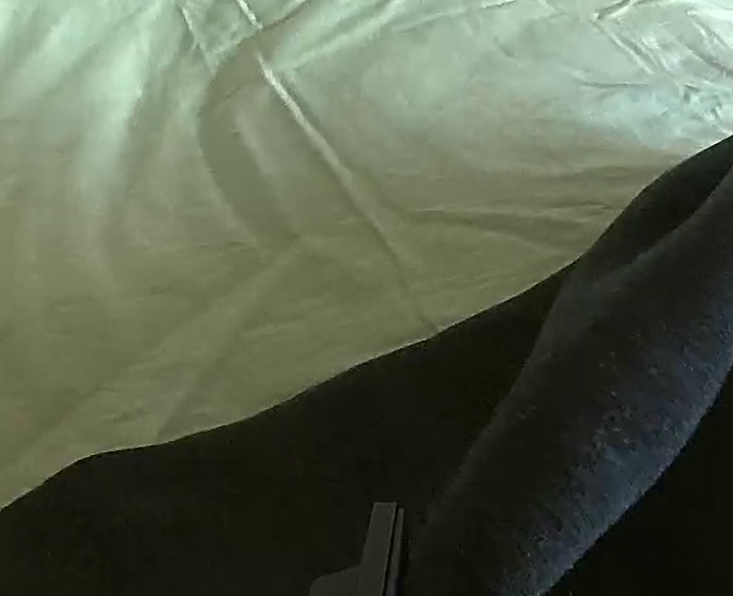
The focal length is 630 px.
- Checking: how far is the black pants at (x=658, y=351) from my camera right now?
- 4.2 in
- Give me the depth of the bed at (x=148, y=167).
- 10.4 in
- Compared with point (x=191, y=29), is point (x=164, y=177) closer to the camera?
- yes
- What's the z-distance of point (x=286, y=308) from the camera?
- 8.6 in
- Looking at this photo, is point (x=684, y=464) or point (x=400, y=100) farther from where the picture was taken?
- point (x=400, y=100)
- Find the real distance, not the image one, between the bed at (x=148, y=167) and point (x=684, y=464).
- 9.6 in
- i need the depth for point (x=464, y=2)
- 13.9 in
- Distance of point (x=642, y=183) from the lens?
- 10.2 in
